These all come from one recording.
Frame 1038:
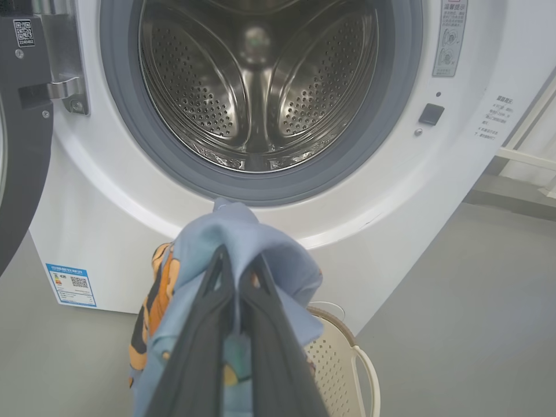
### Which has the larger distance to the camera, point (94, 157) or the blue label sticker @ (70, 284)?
the blue label sticker @ (70, 284)

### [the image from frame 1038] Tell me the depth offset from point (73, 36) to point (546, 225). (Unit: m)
1.036 metres

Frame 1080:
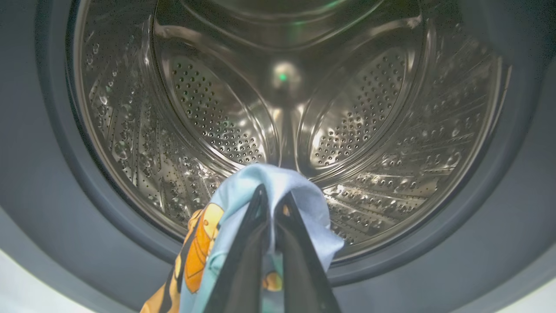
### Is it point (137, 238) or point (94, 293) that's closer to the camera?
point (94, 293)

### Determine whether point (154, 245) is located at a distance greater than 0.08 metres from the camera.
yes

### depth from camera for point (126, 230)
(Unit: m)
0.180 metres

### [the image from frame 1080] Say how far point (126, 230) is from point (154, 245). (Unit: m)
0.027 metres

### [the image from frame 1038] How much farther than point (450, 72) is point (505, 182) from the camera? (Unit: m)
1.100 metres

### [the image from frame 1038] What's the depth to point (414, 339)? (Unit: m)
0.646 metres

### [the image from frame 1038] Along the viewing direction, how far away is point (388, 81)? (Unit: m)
0.307 metres

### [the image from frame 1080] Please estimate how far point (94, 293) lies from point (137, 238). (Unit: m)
0.058 metres

